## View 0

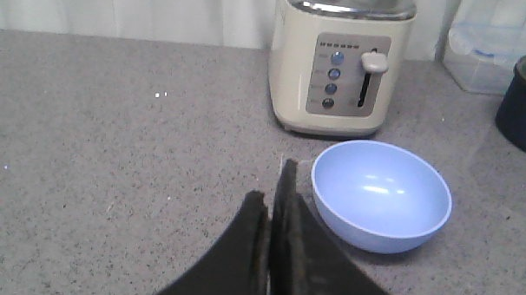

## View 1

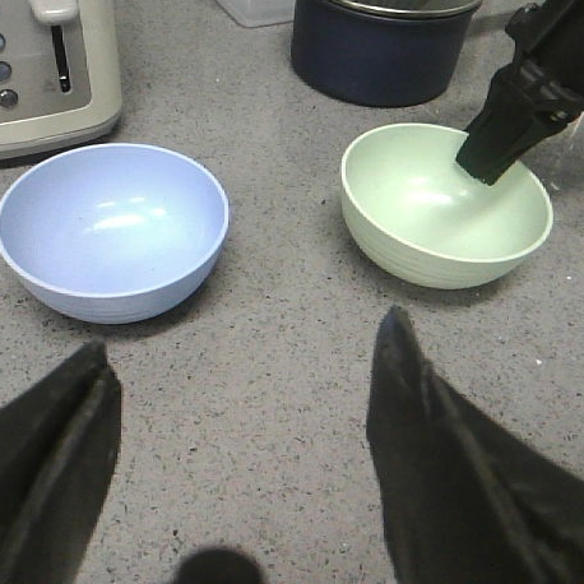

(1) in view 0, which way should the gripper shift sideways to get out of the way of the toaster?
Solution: Left.
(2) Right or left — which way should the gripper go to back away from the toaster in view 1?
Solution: Right.
